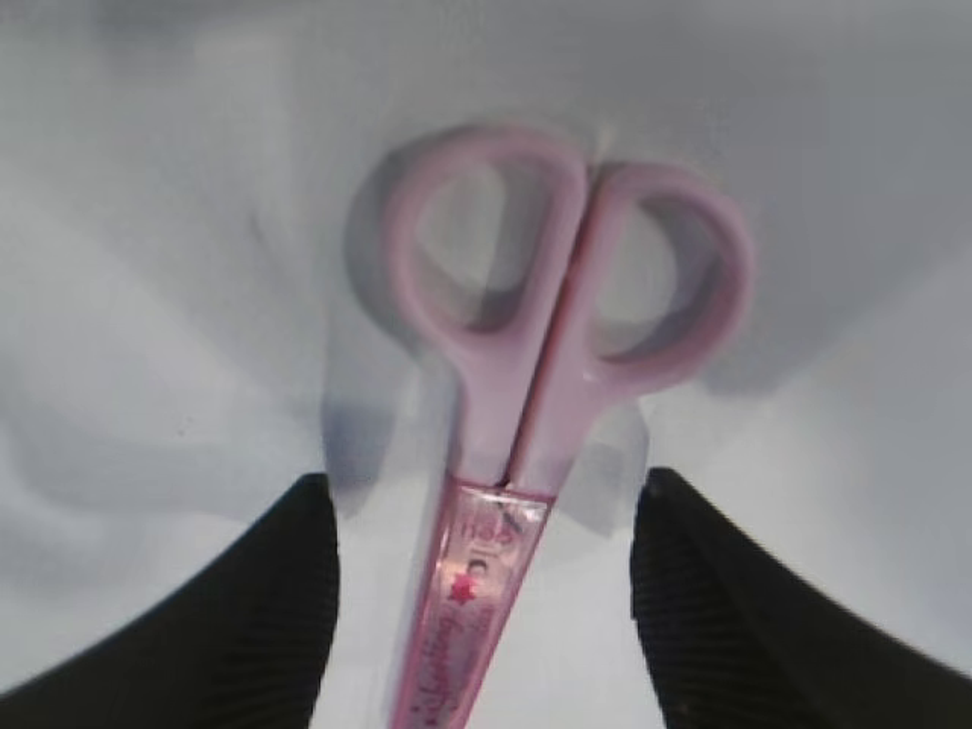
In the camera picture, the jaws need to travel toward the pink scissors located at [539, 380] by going up.
